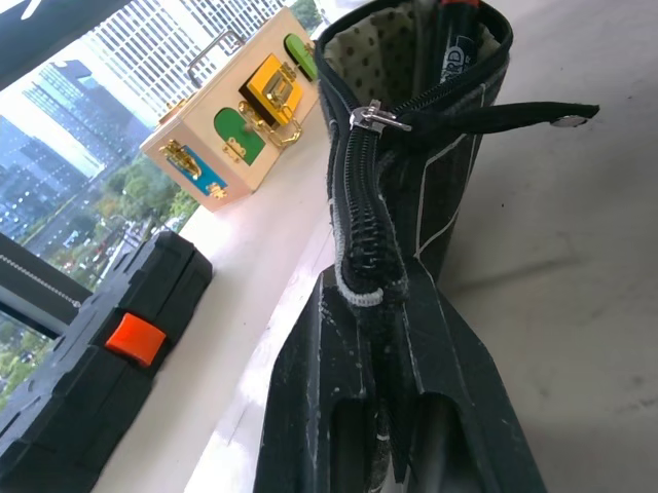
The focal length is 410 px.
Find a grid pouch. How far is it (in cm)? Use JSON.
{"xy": [405, 143], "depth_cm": 9.9}
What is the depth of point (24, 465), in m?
0.23
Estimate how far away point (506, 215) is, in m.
0.18
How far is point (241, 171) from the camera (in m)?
0.45
